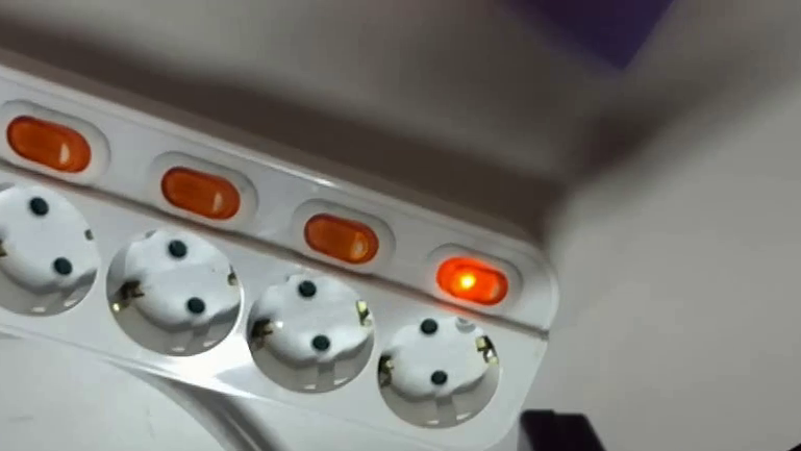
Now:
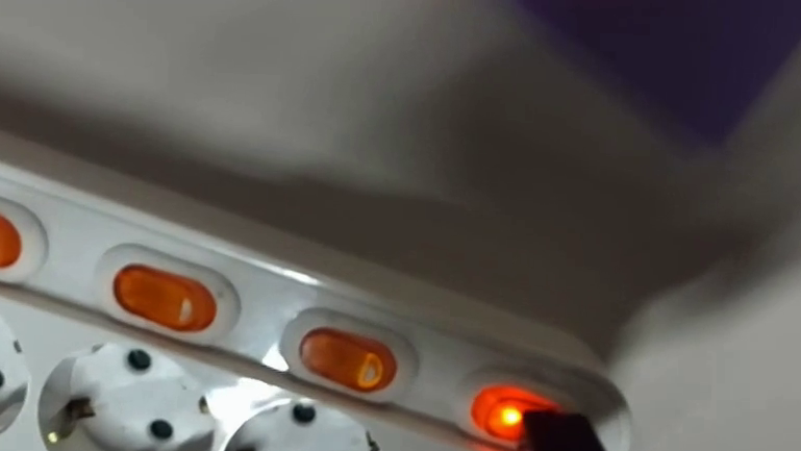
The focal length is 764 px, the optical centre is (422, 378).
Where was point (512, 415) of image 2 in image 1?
[468, 280]
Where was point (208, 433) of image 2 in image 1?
[234, 307]
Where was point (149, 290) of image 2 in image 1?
[188, 187]
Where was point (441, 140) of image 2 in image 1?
[406, 69]
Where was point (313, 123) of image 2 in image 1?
[305, 58]
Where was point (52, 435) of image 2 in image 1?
[116, 305]
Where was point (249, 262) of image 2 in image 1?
[263, 164]
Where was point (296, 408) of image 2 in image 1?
[301, 286]
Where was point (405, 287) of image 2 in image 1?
[383, 186]
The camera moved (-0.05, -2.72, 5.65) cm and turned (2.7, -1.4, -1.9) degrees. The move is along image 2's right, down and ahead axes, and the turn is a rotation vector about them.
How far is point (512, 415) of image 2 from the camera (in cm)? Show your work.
In image 1: (468, 280)
Lens distortion: small
Corrected for the turn = (468, 280) rotated by (-2.7, 1.4, 1.9) degrees = (489, 318)
Parallax in y = 318 − 415 = -97 px
Pixels from centre = 318 − 378 = -60 px
Depth = (focal length × move down − pixels from centre × move ahead) ÷ parallax = (764 × (-2.72) − (-60) × 5.65) ÷ (-97) = (-2078.08 − (-339)) ÷ (-97) = -1739.08 ÷ (-97) = 17.9 cm
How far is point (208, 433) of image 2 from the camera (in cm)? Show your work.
In image 1: (234, 307)
Lens distortion: small
Corrected for the turn = (234, 307) rotated by (-2.7, 1.4, 1.9) degrees = (256, 338)
Parallax in y = 338 − 433 = -95 px
Pixels from centre = 338 − 378 = -40 px
Depth = (focal length × move down − pixels from centre × move ahead) ÷ parallax = (764 × (-2.72) − (-40) × 5.65) ÷ (-95) = (-2078.08 − (-226)) ÷ (-95) = -1852.08 ÷ (-95) = 19.5 cm
